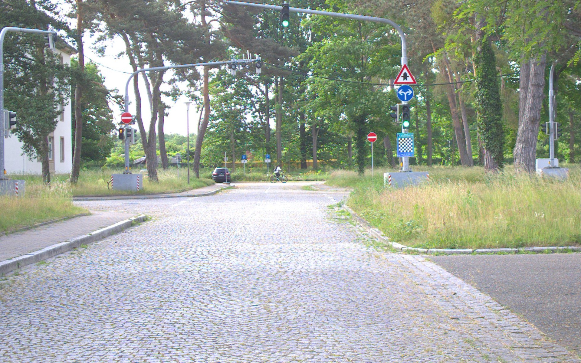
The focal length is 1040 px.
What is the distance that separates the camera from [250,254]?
1694 cm

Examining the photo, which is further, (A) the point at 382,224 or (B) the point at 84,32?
(B) the point at 84,32

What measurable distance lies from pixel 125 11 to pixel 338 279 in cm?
4431

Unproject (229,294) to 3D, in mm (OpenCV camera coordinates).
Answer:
(-683, 1328, 11906)

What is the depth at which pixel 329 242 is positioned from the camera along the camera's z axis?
19.8 meters

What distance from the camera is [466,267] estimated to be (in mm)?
15182

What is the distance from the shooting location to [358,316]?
10.3m

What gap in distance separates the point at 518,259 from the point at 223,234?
749 centimetres

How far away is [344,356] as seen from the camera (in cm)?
824

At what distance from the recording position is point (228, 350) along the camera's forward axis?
829 centimetres

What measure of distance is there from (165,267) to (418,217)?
7.30 metres

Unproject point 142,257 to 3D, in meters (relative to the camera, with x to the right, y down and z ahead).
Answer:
(-2.40, 1.30, 16.97)

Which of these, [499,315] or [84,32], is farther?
[84,32]

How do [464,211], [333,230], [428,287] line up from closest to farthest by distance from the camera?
[428,287] < [464,211] < [333,230]

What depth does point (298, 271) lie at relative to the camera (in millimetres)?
14229

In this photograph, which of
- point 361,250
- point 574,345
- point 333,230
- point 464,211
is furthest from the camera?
point 333,230

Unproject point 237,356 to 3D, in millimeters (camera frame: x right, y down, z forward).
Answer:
(-400, 1387, 8104)

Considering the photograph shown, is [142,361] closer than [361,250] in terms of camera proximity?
Yes

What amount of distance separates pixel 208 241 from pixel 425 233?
416 centimetres

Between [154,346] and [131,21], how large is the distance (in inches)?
1910

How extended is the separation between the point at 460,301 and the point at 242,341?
12.7 feet

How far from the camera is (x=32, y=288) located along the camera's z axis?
1314 cm

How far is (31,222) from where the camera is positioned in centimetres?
2337
